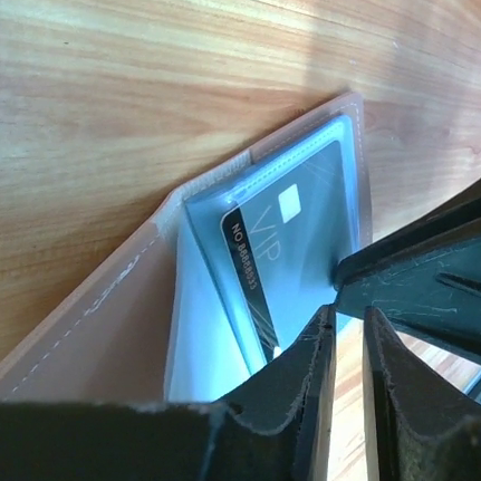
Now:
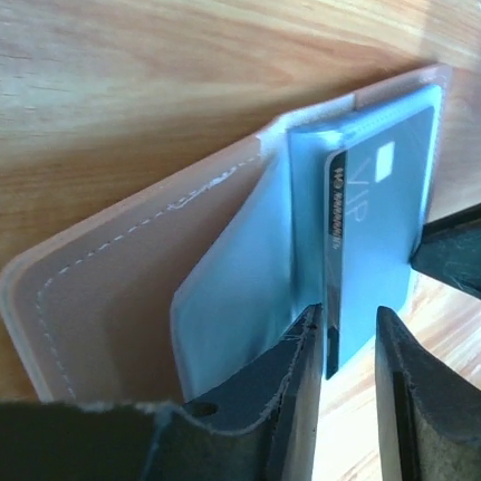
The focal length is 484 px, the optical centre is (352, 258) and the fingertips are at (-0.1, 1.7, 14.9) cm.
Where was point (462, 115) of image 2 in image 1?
[390, 144]
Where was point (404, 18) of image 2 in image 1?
[318, 62]
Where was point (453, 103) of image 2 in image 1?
[378, 133]
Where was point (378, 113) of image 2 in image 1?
[276, 161]
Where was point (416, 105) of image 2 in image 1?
[319, 143]
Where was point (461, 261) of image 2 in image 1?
[388, 298]
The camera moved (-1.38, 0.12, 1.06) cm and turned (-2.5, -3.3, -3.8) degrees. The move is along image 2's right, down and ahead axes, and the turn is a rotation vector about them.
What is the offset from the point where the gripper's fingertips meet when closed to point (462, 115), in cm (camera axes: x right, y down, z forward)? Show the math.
Match in image 1: (390, 144)
Lens distortion: small
Corrected for the turn = (390, 144) rotated by (2.5, 3.3, 3.8) degrees = (427, 124)
Parallax in x = 427 - 462 = -35 px
Pixels from centre = 427 - 352 = 75 px
Depth = (focal length · move right - pixels from centre · move ahead) / parallax = (484 · (-1.38) - 75 · 1.06) / (-35) = (-667.92 - 79.5) / (-35) = -747.42 / (-35) = 21.4 cm
Right of the camera = (x - centre x) · depth / focal length = (462 - 352) · 21.4 / 484 = 4.9 cm
Down from the camera = (y - centre y) · depth / focal length = (115 - 258) · 21.4 / 484 = -6.3 cm
Offset = (right, down, depth) - fingertips = (4.9, -6.3, 21.4) - (-0.1, 1.7, 14.9) = (5.0, -8.0, 6.5) cm
Is that point where the fingertips would close? no
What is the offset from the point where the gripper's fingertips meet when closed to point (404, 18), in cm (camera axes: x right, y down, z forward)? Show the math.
Match in image 1: (318, 62)
Lens distortion: small
Corrected for the turn = (318, 62) rotated by (2.5, 3.3, 3.8) degrees = (360, 36)
Parallax in x = 360 - 404 = -44 px
Pixels from centre = 360 - 352 = 8 px
Depth = (focal length · move right - pixels from centre · move ahead) / parallax = (484 · (-1.38) - 8 · 1.06) / (-44) = (-667.92 - 8.48) / (-44) = -676.4 / (-44) = 15.4 cm
Right of the camera = (x - centre x) · depth / focal length = (404 - 352) · 15.4 / 484 = 1.7 cm
Down from the camera = (y - centre y) · depth / focal length = (18 - 258) · 15.4 / 484 = -7.6 cm
Offset = (right, down, depth) - fingertips = (1.7, -7.6, 15.4) - (-0.1, 1.7, 14.9) = (1.8, -9.3, 0.5) cm
Is that point where the fingertips would close? no
